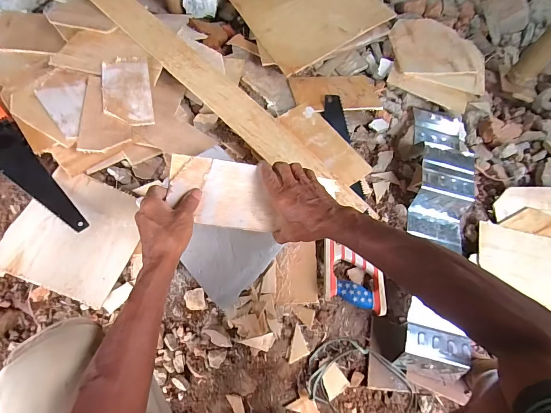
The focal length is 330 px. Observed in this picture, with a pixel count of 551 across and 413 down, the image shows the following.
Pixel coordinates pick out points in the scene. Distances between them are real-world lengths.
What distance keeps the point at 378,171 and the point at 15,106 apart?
793 mm

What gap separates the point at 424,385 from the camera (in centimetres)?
61.9

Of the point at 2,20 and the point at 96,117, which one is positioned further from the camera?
the point at 2,20

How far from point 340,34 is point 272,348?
787mm

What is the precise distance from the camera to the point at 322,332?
646 millimetres

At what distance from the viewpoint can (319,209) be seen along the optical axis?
45.8 cm

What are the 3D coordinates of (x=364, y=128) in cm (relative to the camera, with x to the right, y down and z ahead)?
(22.3, -19.7, 83.3)

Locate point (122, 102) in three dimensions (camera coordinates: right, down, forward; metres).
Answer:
(-0.332, -0.227, 0.720)

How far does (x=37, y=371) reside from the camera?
0.334 m

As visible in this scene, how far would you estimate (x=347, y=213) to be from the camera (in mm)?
447

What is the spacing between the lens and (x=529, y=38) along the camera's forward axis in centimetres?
107.8

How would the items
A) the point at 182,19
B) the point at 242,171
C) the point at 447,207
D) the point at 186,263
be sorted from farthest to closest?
the point at 182,19 → the point at 447,207 → the point at 186,263 → the point at 242,171

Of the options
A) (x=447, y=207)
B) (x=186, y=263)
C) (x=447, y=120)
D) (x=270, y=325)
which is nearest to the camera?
(x=186, y=263)

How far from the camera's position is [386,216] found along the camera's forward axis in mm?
730

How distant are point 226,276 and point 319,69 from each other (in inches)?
26.38

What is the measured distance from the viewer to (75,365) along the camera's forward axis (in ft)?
1.129

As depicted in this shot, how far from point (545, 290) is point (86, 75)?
3.570 ft

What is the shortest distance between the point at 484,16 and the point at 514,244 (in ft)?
2.696

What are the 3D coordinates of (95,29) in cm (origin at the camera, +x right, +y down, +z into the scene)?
(-45.1, -44.5, 82.9)

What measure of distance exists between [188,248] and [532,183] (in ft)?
2.686

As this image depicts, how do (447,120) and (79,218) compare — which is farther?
(447,120)

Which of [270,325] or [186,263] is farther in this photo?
[270,325]

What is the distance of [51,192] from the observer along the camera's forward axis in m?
0.665
